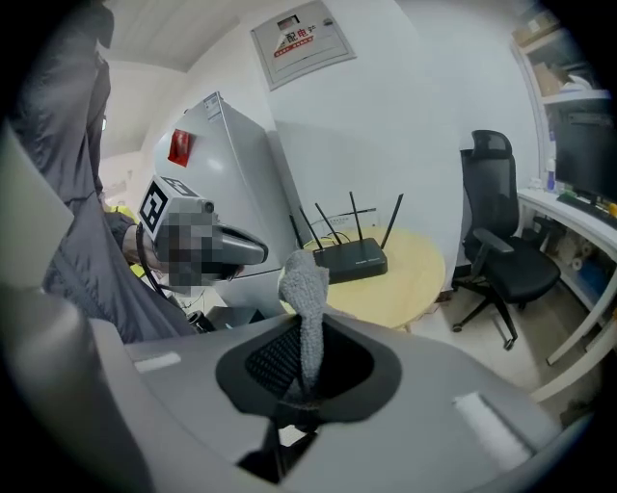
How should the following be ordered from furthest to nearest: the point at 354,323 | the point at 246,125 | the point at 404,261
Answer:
the point at 246,125
the point at 404,261
the point at 354,323

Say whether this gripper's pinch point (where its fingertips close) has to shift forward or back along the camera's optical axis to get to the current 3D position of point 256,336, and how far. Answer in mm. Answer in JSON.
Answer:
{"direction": "back", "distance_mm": 37}

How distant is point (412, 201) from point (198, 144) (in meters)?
1.002

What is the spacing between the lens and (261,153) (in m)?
0.691

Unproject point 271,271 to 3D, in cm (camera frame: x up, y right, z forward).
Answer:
(-12.7, -18.1, 66.9)

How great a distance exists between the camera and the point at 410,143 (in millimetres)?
498

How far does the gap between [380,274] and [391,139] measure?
1.964ft

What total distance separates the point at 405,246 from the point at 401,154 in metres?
0.427

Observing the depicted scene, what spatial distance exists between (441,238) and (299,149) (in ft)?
2.927

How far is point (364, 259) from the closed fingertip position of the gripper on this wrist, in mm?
342

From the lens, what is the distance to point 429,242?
0.434 m

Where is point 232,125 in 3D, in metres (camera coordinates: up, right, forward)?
(0.478, -0.309, 0.448)

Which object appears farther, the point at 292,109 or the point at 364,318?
the point at 292,109

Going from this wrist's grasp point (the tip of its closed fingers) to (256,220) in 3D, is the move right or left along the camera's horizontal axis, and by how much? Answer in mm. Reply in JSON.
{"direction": "left", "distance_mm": 207}

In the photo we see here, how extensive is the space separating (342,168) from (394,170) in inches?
9.76

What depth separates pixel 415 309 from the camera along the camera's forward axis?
0.250 m

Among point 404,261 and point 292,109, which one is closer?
point 404,261

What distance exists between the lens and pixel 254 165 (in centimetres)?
60.0

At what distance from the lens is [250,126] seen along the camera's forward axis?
0.598m

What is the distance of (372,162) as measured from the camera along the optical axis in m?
0.595

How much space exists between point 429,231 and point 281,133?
940 mm

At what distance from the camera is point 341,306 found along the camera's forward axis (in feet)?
1.086

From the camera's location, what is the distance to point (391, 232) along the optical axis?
579 millimetres

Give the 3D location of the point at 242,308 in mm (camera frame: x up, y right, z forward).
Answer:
(-370, -386, 752)

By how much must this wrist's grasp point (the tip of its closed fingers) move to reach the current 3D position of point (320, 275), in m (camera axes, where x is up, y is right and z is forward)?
(0.029, 0.015, 0.001)

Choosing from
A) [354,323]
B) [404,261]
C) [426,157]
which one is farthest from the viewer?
[426,157]

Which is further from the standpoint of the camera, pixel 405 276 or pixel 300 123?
pixel 300 123
